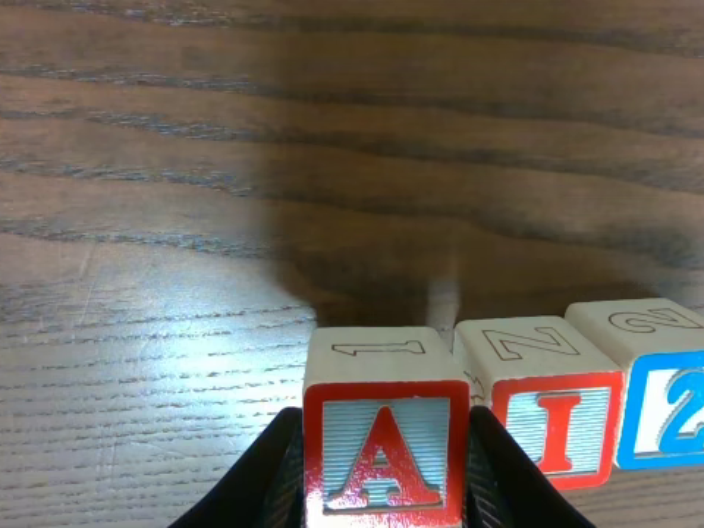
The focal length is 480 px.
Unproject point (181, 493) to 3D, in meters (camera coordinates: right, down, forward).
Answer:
(-0.047, 0.064, 0.134)

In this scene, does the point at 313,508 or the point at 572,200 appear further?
the point at 572,200

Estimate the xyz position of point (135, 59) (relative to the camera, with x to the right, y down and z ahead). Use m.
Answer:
(-0.045, -0.043, 0.102)

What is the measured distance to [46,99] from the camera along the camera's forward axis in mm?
104

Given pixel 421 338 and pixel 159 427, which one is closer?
pixel 421 338

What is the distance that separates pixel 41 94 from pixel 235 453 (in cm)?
9.8

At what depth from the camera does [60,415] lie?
12.5cm

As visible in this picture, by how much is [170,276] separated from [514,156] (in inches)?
3.41

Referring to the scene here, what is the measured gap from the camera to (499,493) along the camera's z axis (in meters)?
0.065

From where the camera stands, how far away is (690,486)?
143 millimetres

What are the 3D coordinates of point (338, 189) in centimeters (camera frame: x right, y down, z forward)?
(-0.3, -1.7, 11.2)

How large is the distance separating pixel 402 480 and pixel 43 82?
107 mm

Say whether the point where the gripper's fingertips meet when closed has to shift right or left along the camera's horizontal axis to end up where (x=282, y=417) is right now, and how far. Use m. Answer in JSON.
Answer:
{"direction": "left", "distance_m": 0.018}

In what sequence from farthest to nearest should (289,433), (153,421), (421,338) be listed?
(153,421), (421,338), (289,433)

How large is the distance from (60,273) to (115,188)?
0.97 inches

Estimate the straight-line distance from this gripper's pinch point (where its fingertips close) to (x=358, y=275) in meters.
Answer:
0.039

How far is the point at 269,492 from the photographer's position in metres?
0.067

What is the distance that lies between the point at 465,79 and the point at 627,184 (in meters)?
0.049

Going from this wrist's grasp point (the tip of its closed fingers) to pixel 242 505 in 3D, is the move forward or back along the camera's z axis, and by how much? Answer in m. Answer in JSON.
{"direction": "back", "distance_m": 0.036}

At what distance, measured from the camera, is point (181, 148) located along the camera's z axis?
10.8 cm

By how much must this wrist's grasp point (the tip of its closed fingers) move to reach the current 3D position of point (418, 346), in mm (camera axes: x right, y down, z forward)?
(9, -16, 4)

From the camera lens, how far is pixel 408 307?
0.397ft

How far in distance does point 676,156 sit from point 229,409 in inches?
5.16

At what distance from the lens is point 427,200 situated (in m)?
0.113

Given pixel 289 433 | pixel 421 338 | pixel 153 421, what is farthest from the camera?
pixel 153 421

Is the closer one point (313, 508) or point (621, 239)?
point (313, 508)

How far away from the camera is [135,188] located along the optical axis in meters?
0.110
